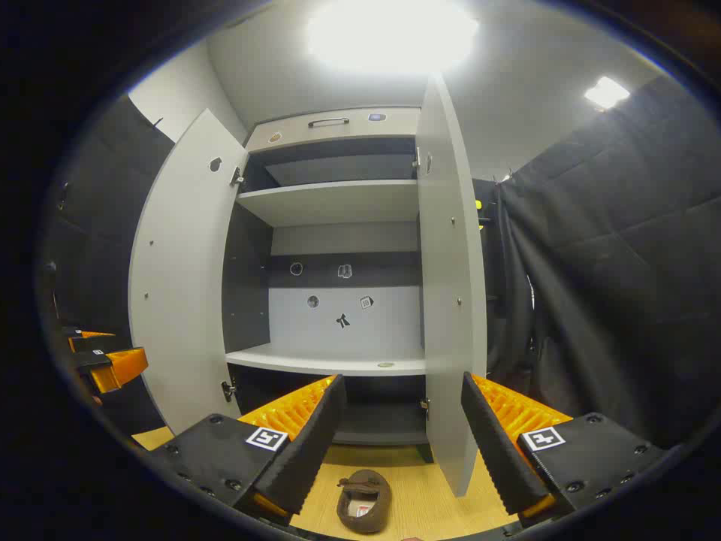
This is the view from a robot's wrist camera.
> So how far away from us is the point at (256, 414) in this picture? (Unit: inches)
3.5 inches
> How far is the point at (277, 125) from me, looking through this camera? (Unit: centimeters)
60.6 centimeters
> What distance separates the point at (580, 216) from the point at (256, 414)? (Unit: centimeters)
110.1 centimeters
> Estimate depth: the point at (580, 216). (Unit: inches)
24.5 inches
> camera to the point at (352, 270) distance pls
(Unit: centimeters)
77.5 centimeters
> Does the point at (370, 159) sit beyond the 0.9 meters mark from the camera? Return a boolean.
False
